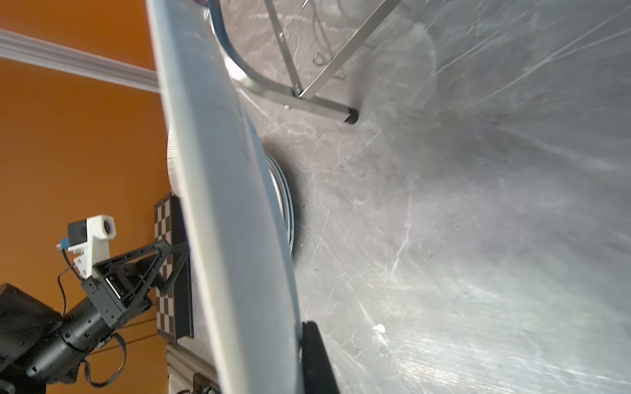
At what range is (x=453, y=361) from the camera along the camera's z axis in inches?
9.15

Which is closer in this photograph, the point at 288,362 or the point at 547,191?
the point at 288,362

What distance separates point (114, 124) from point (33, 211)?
27.5 cm

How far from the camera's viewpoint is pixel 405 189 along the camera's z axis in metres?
0.260

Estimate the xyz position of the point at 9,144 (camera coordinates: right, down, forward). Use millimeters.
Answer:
(-707, -112, 577)

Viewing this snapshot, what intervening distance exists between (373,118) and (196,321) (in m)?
0.563

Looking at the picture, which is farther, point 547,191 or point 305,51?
point 305,51

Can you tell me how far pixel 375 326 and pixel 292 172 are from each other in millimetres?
200

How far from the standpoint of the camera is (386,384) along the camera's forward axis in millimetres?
275

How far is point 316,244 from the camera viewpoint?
341 millimetres

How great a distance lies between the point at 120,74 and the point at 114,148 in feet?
0.683

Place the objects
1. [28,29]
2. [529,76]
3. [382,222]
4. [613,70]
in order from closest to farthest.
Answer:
[613,70], [529,76], [382,222], [28,29]

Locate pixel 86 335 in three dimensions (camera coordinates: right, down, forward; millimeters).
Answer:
(-282, 159, 326)

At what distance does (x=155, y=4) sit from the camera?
60mm

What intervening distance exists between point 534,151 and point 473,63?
77 mm

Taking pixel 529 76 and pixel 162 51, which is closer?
pixel 162 51

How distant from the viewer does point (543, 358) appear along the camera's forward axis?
194mm

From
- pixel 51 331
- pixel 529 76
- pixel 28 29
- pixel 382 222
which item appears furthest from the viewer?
pixel 28 29

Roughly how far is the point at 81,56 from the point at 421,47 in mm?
868

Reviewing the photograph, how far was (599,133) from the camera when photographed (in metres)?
0.173

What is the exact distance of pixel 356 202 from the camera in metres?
0.299

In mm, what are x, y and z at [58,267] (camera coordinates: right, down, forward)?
(-610, 155, 616)

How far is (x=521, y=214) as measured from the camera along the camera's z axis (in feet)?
0.657
